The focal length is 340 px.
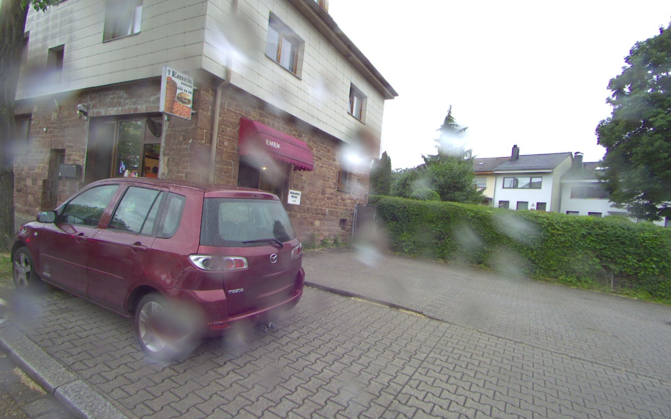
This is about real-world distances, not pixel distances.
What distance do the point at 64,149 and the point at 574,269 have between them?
51.6 feet

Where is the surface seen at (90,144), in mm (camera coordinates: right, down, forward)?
(-6875, -2014, 9623)

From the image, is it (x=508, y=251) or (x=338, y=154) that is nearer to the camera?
(x=508, y=251)

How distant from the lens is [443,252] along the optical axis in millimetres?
12258

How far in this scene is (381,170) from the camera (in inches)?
1565

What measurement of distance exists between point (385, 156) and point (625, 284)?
102 ft

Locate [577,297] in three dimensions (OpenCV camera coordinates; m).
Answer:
(5.95, 1.87, 8.52)

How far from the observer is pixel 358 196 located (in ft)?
47.9

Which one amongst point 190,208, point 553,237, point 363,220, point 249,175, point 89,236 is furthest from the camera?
point 363,220

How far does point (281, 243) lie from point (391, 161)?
124 feet

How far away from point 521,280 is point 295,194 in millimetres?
7244

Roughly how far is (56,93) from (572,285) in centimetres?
1610

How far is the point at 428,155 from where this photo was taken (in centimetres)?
2646

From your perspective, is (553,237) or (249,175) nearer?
(249,175)

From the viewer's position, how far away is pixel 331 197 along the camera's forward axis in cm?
1264

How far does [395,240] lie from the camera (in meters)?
13.1

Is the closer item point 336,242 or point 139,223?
point 139,223

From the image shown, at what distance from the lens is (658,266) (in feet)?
31.2

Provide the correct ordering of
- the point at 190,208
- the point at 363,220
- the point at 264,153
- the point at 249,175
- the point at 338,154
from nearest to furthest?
the point at 190,208 → the point at 264,153 → the point at 249,175 → the point at 338,154 → the point at 363,220

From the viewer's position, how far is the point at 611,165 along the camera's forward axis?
23989 mm

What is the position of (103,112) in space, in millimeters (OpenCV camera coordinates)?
(-6260, -2747, 9234)

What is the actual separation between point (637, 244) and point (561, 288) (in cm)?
243

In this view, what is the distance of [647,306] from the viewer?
334 inches
